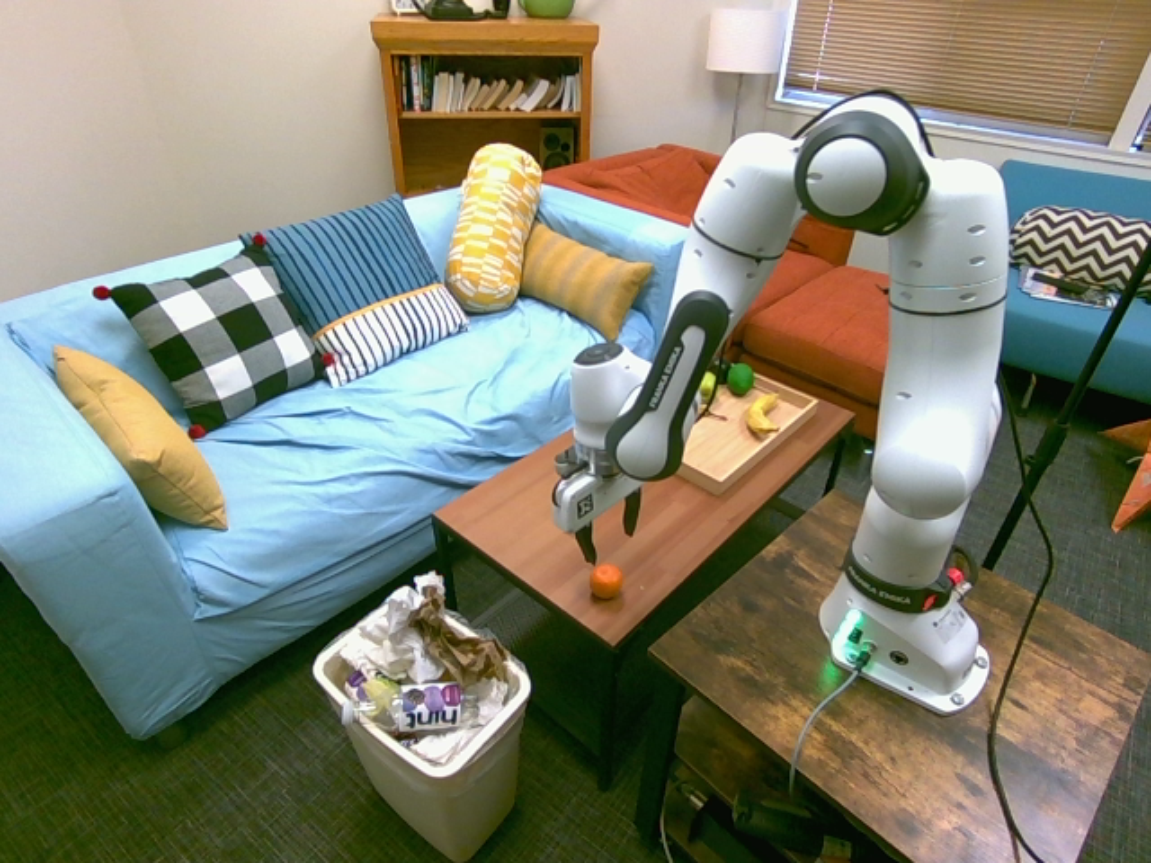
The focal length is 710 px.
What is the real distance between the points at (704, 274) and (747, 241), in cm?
5.7
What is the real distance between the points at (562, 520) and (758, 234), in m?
0.476
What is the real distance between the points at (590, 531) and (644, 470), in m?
0.227
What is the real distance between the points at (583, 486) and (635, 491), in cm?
14.0
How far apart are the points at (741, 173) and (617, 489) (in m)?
0.497
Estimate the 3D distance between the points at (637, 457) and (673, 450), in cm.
4.4
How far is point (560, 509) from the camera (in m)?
1.008
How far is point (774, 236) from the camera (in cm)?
75.7
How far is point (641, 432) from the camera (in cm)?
85.3
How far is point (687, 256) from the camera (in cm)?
80.5
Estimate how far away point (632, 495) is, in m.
1.111
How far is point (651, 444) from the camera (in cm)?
85.3
